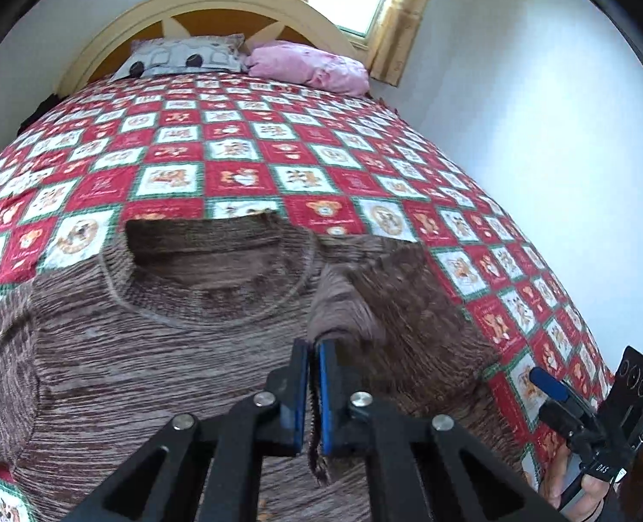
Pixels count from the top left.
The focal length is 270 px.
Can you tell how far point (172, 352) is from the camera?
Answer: 5.6 inches or so.
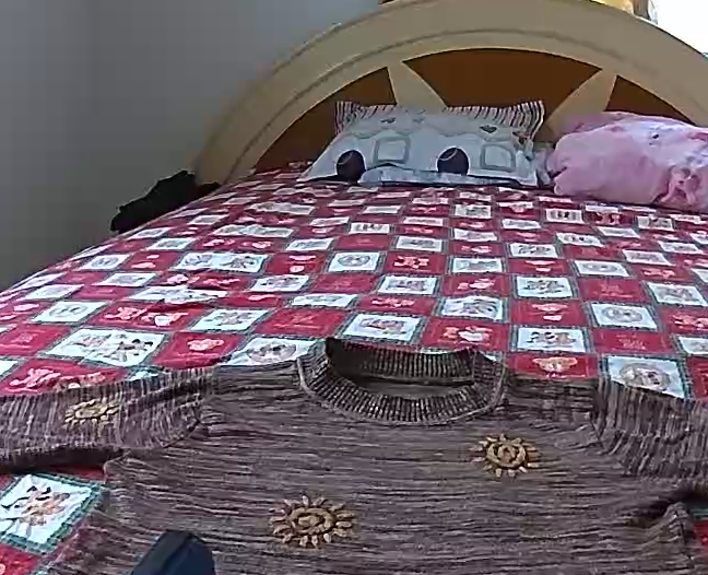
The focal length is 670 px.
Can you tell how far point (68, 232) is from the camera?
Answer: 81.0 inches or so.
